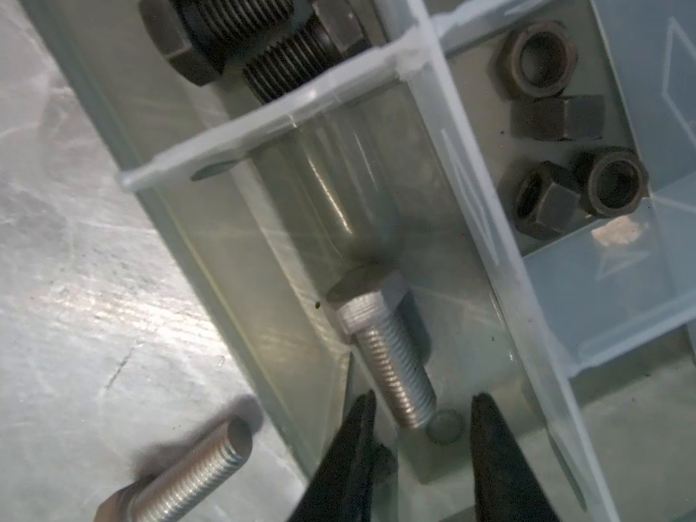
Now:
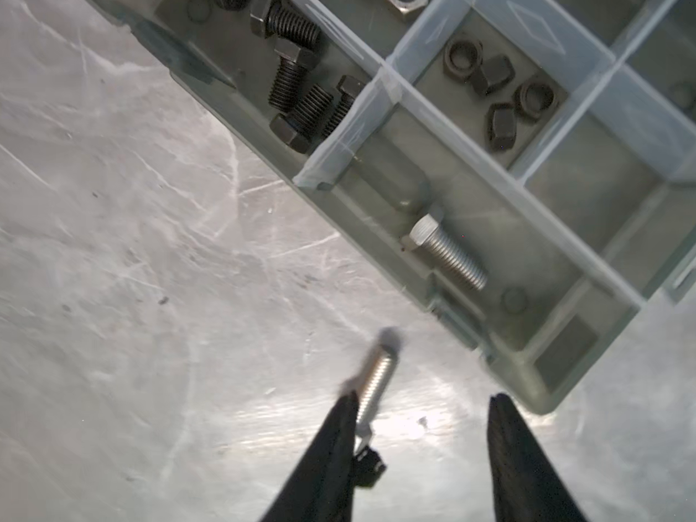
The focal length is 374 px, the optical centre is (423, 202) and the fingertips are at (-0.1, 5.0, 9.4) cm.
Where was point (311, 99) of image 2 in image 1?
out of view
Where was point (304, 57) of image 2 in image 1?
out of view
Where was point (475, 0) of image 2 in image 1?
out of view
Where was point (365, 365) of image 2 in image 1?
[198, 437]
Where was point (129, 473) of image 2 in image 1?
out of view
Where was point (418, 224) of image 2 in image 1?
[362, 300]
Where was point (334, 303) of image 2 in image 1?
[178, 333]
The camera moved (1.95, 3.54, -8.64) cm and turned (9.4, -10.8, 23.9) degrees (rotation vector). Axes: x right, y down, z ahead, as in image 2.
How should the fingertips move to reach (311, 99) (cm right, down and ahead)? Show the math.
Match in image 1: out of view, so can't triangulate
Estimated depth ~ 19.5 cm
Right of the camera ~ -5.9 cm
Down from the camera ~ -5.0 cm
From the fingertips = (right, down, depth) - fingertips = (-5.9, -5.0, 19.5) - (-0.1, 5.0, 9.4) = (-5.8, -10.0, 10.1) cm
Between the fingers? no
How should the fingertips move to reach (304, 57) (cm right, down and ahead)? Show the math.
Match in image 1: out of view, so can't triangulate
Estimated depth ~ 19.3 cm
Right of the camera ~ -6.2 cm
Down from the camera ~ -7.0 cm
From the fingertips = (right, down, depth) - fingertips = (-6.2, -7.0, 19.3) - (-0.1, 5.0, 9.4) = (-6.1, -12.0, 9.9) cm
Between the fingers? no
